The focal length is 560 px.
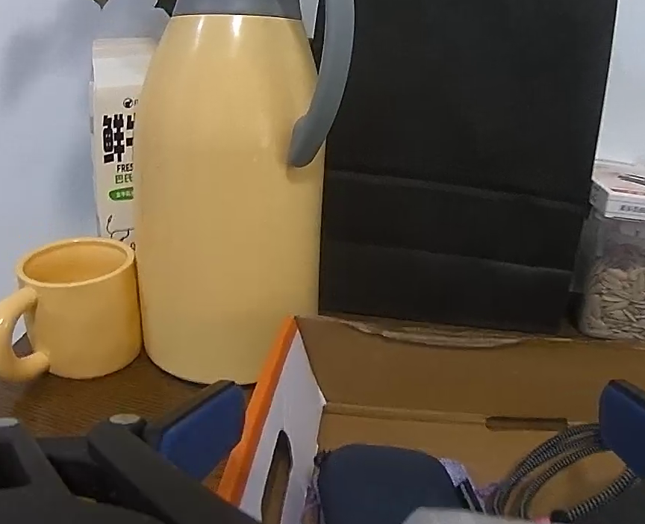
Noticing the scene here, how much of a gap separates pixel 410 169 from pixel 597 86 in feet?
0.574

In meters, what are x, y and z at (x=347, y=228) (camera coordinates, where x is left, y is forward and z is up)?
(-0.022, 0.494, 0.029)

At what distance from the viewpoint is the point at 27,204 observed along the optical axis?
68.0cm

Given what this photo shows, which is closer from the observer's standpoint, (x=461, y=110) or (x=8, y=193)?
(x=461, y=110)

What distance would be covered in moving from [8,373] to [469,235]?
1.274 feet

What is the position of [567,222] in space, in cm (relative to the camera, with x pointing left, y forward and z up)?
(-21.1, 44.8, 3.4)

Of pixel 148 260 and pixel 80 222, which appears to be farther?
pixel 80 222

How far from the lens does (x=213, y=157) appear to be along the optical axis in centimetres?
33.8

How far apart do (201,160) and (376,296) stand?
0.232 meters

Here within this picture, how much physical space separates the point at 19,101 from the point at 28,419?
47.3 cm

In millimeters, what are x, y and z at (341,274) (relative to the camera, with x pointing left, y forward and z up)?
(-17, 508, -11)

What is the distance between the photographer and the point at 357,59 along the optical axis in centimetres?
45.1

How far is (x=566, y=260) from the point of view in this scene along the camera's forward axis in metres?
0.461

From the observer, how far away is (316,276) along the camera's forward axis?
0.414 m

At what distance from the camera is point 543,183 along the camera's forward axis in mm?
444

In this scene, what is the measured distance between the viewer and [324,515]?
0.234 meters

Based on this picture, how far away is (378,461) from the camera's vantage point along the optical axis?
0.258 meters

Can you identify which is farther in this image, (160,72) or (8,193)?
(8,193)

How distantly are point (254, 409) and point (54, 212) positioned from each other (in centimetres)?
54.5

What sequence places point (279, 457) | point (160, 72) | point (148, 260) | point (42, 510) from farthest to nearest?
point (148, 260) → point (160, 72) → point (279, 457) → point (42, 510)

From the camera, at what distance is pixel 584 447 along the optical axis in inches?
11.05

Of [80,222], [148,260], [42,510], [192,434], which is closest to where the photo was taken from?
[42,510]

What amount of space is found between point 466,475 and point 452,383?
0.211 ft
